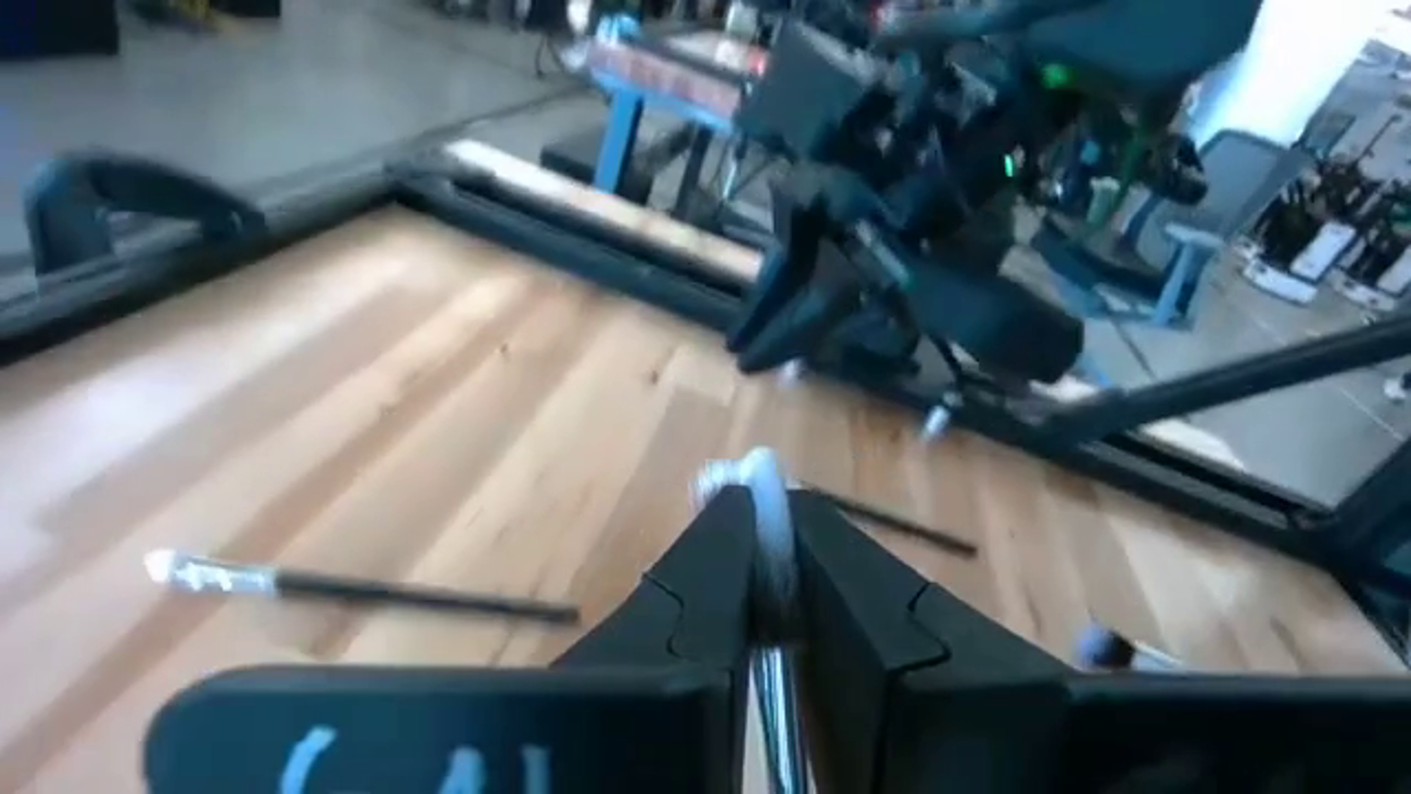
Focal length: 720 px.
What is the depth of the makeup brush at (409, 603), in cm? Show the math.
Actual size ~ 13.9 cm
Edge pixels: (145, 566), (560, 624)
Size in the image = sqrt((560 - 145)**2 + (624 - 566)**2) = 419 px
Depth = focal length * actual size / size in the image = 720 * 13.9 / 419 = 23.9 cm
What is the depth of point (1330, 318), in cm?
382.5
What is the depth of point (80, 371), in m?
0.294
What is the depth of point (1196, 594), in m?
0.428
